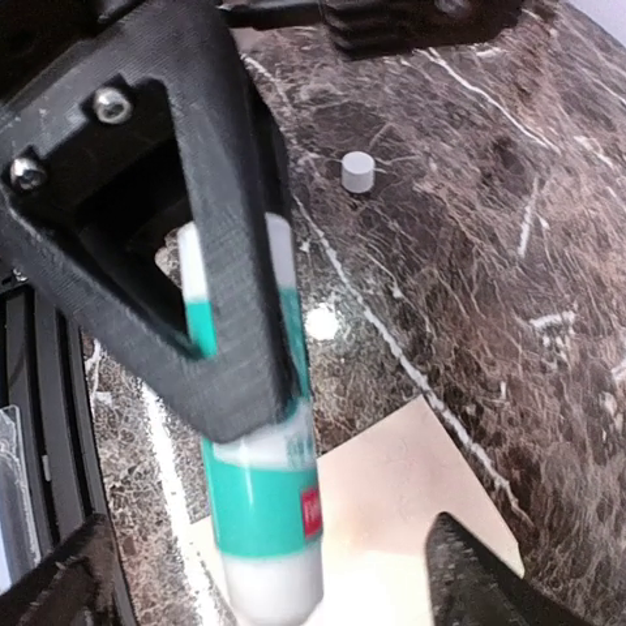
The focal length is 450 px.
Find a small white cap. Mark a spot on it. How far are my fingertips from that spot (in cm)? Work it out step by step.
Where the fingertips would meet: pixel (271, 541), depth ≈ 9.4 cm
Small white cap: pixel (357, 166), depth ≈ 30.9 cm
Ahead = object depth - fingertip depth = 30.9 - 9.4 = 21.5 cm
Right of the fingertips ≈ 6.4 cm
Down from the fingertips ≈ -16.0 cm
Straight-line distance = √(ahead² + right² + down²) = √(21.5² + 6.4² + (-16.0)²) = 27.6 cm
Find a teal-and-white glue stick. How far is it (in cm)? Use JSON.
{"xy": [262, 483], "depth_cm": 7.6}
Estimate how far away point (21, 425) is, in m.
0.278
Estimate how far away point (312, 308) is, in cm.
29.0
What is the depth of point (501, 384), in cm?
25.3
